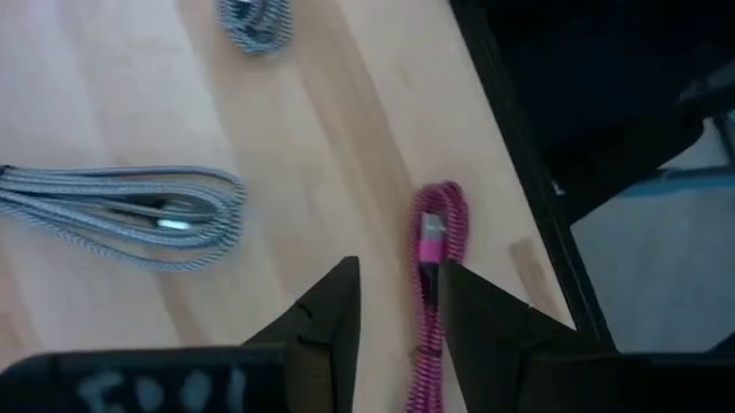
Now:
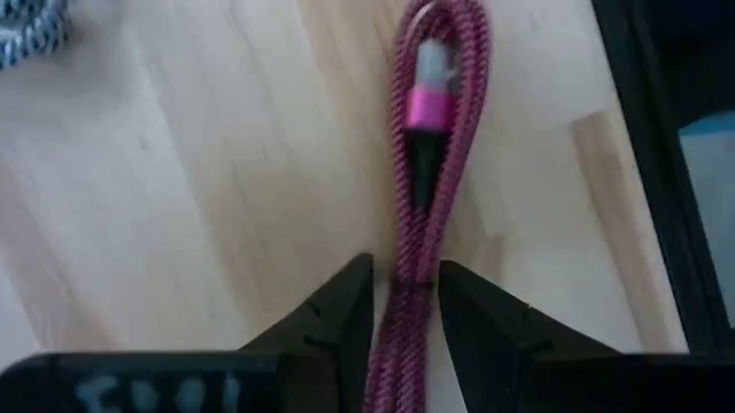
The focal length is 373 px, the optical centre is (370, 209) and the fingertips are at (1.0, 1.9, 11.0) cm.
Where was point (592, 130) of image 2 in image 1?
[523, 249]
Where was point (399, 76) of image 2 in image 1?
[410, 234]
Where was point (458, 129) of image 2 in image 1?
[450, 259]
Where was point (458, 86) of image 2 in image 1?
[448, 236]
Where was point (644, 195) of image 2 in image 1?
[560, 289]
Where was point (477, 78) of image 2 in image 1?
[461, 231]
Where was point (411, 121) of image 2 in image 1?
[421, 259]
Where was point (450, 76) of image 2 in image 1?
[442, 230]
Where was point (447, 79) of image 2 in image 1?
[441, 233]
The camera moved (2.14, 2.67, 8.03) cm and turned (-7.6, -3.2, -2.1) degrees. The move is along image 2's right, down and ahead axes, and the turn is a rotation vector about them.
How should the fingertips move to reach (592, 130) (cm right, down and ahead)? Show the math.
In image 1: (523, 249)
Lens distortion: small
Without the rotation = (523, 249) rotated by (7.6, 3.2, 2.1) degrees = (546, 206)
Shift in y = 206 - 130 = 76 px
Pixels from centre = 206 - 209 = -3 px
Depth = (focal length · move down - pixels from centre · move ahead) / shift = (373 · 2.67 - (-3) · 8.03) / 76 = (995.91 - (-24.09)) / 76 = 1020 / 76 = 13.4 cm
Right of the camera = (x - centre x) · depth / focal length = (592 - 370) · 13.4 / 373 = 8.0 cm
Down from the camera = (y - centre y) · depth / focal length = (130 - 209) · 13.4 / 373 = -2.8 cm
Offset = (right, down, depth) - fingertips = (8.0, -2.8, 13.4) - (1.0, 1.9, 11.0) = (7.0, -4.7, 2.4) cm
Between the fingers? no
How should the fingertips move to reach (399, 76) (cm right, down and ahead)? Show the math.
In image 1: (410, 234)
Lens distortion: small
Without the rotation = (410, 234) rotated by (7.6, 3.2, 2.1) degrees = (431, 186)
Shift in y = 186 - 76 = 110 px
Pixels from centre = 186 - 209 = -23 px
Depth = (focal length · move down - pixels from centre · move ahead) / shift = (373 · 2.67 - (-23) · 8.03) / 110 = (995.91 - (-184.69)) / 110 = 1180.6 / 110 = 10.7 cm
Right of the camera = (x - centre x) · depth / focal length = (399 - 370) · 10.7 / 373 = 0.8 cm
Down from the camera = (y - centre y) · depth / focal length = (76 - 209) · 10.7 / 373 = -3.8 cm
Offset = (right, down, depth) - fingertips = (0.8, -3.8, 10.7) - (1.0, 1.9, 11.0) = (-0.2, -5.7, -0.3) cm
Between the fingers? no
